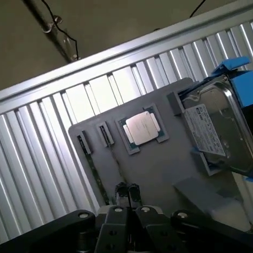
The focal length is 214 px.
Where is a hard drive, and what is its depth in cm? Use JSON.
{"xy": [219, 130], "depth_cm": 21.9}
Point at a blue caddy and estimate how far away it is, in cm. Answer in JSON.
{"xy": [246, 80], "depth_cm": 17.3}
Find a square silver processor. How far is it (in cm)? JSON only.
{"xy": [142, 130], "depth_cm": 31.2}
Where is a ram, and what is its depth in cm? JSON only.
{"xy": [92, 165], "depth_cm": 32.6}
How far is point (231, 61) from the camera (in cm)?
17.1
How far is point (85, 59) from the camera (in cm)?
33.5
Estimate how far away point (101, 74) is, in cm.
33.6
